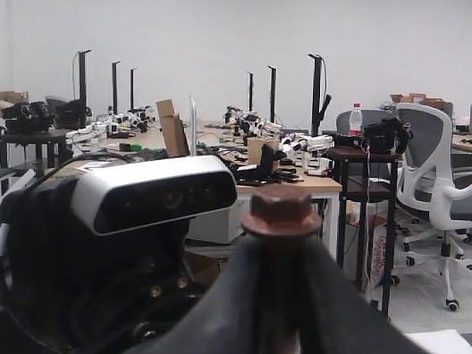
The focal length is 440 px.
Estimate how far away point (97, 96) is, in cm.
390.1
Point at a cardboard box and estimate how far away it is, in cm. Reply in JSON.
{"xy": [172, 127], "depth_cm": 216.9}
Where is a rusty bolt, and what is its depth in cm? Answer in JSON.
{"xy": [282, 210], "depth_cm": 10.6}
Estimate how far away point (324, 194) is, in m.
1.819
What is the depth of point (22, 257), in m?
0.219
